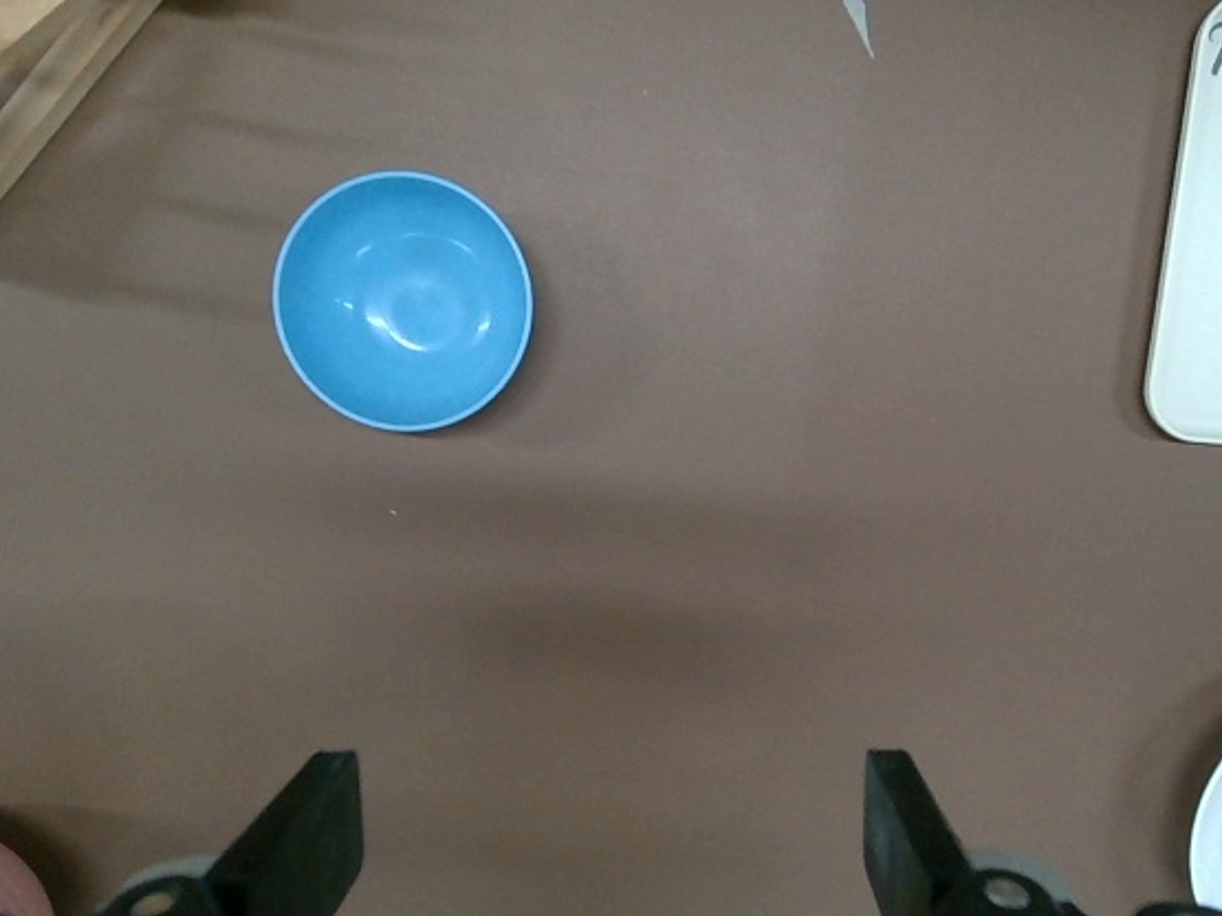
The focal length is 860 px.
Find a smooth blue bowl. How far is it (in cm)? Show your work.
Pixel: (404, 300)
Opposite edges: (309, 208), (496, 394)
Apparent span = √((496 - 309)² + (394 - 208)²) = 264 px
True span ≈ 13.3 cm
Distance = focal length · true span / apparent span = 860 · 13.3 / 264 = 43.3 cm
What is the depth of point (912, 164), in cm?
49.8
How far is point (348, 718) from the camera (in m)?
0.525
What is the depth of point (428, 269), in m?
0.478
